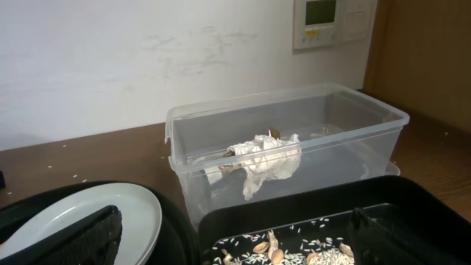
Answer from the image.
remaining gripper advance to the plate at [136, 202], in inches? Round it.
about 8 in
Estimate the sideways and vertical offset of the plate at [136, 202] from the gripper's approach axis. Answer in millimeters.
left 144 mm, down 168 mm
